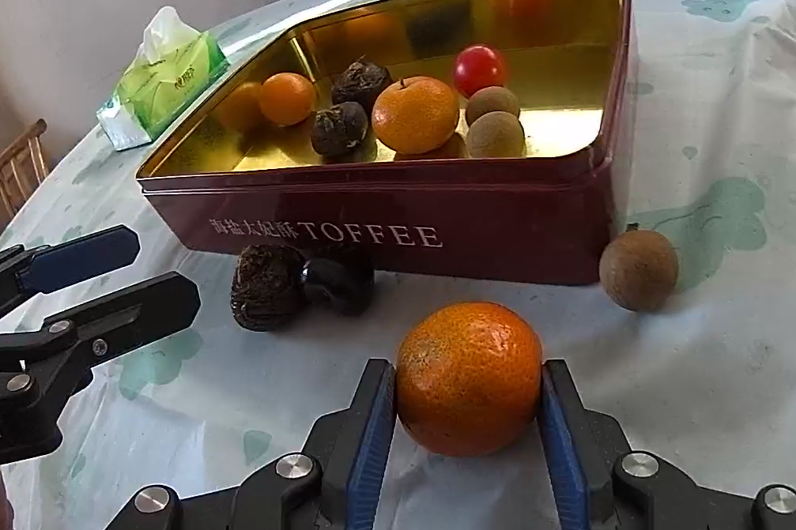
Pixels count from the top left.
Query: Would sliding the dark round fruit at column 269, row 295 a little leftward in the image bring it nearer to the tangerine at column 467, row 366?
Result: No
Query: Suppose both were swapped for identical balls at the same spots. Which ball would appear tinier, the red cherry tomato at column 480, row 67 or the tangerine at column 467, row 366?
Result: The red cherry tomato
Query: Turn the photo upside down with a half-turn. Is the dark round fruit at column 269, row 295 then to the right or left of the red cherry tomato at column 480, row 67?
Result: Right
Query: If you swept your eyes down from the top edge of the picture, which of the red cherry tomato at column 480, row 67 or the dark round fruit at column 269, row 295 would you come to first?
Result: The red cherry tomato
